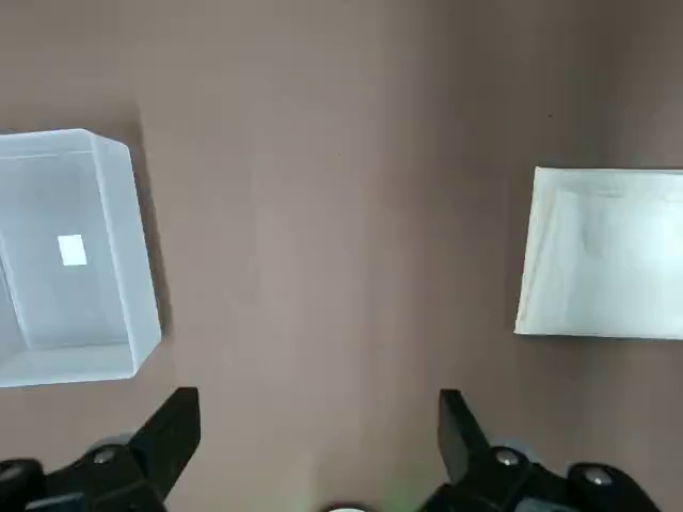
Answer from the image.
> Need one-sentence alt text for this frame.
A translucent bin and a flat white item lie on a brown surface, with black gripper fingers at the bottom edge.
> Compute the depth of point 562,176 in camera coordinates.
around 58.5 centimetres
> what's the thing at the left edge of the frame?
an empty translucent plastic bin
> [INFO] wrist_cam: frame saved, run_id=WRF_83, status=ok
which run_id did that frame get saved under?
The frame was saved under run_id WRF_83.
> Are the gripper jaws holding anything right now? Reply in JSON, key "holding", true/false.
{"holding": false}
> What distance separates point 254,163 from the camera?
around 58.8 centimetres
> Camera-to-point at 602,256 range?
around 60.7 centimetres
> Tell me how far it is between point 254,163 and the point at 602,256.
around 52.6 centimetres
